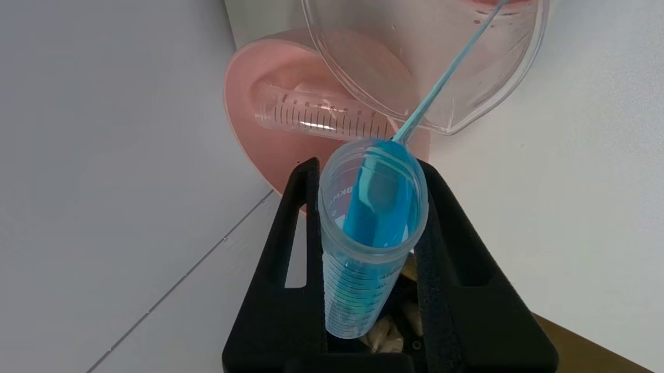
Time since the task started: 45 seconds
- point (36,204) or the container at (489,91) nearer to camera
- The container at (489,91) is in front.
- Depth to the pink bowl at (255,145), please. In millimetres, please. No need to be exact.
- The camera is 302 mm from the pink bowl at (255,145).
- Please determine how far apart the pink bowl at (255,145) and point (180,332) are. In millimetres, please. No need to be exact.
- 263 mm or so.
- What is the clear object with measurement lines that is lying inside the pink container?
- A graduated plastic tube
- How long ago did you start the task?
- I started the task 45 seconds ago.
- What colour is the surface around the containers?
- White or pale grey
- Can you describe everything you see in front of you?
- My black gripper is holding a clear graduated tube with something bright blue in it, and a thin light-blue strand or stem extends from it toward a clear container. A pink container with another graduated tube lying in it sits nearby. The surroundings are mostly plain white or pale grey.
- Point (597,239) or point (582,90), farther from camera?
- Point (597,239) sits farther back.
